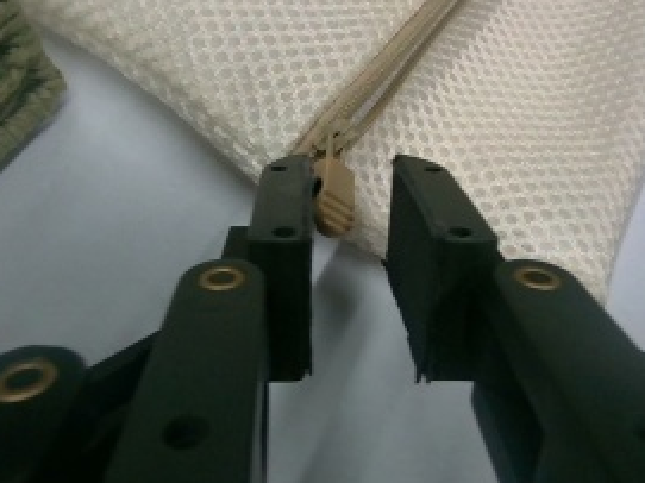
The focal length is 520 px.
<question>Say which is nearer to the lens: point <631, 174> or point <422, 443>.</question>
<answer>Point <422, 443>.</answer>
<question>What's the camera depth reading for point <124, 103>?</question>
<answer>5.3 inches.</answer>
<question>For this image, is the camera closer to point <265, 215> or not, when compared with point <434, 60>?</question>
<answer>Yes.</answer>
<question>Where along the depth axis is point <89, 427>, counting from the camera?</question>
<answer>2.3 inches.</answer>
<question>Can you tell how far point <512, 341> is from the camera?</question>
<answer>2.6 inches.</answer>
